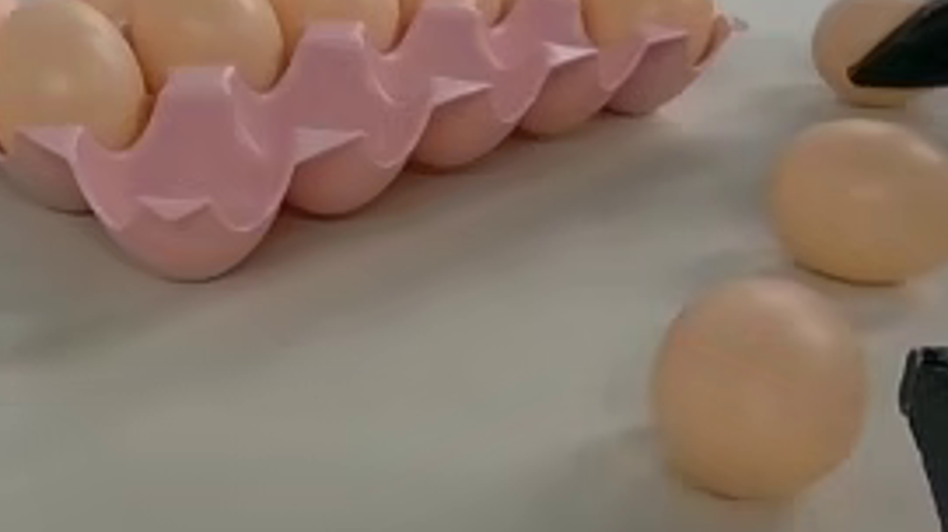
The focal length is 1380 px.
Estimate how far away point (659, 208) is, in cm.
35.8
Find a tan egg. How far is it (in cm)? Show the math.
Pixel: (760, 369)
Endpoints: (759, 281), (759, 498)
Span in pixels = 498 - 281 = 217 px
Physical span ≈ 3.8 cm
Distance from the camera = focal length × physical span / span in pixels = 1380 × 3.8 / 217 = 24.2 cm
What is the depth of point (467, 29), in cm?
34.2
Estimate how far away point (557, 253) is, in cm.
33.2
